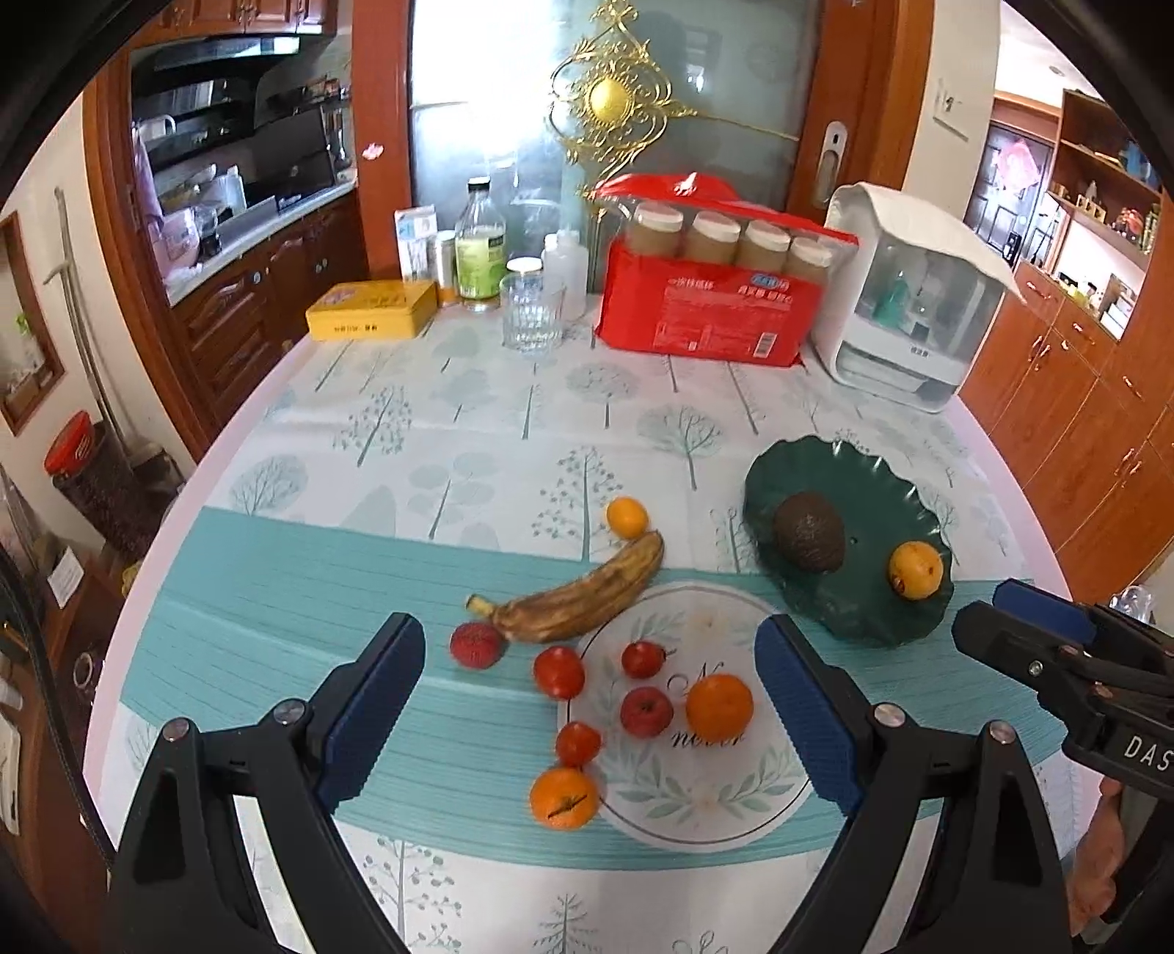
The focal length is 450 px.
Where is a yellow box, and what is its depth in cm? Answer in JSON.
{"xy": [356, 310], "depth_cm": 52.6}
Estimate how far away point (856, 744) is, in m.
0.061
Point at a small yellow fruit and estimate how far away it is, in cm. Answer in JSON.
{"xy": [915, 564], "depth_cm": 31.3}
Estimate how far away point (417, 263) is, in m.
0.595
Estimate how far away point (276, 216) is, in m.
1.144
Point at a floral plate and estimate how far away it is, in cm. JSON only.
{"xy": [679, 793], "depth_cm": 24.0}
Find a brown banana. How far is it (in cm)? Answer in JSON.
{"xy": [577, 607], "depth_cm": 29.3}
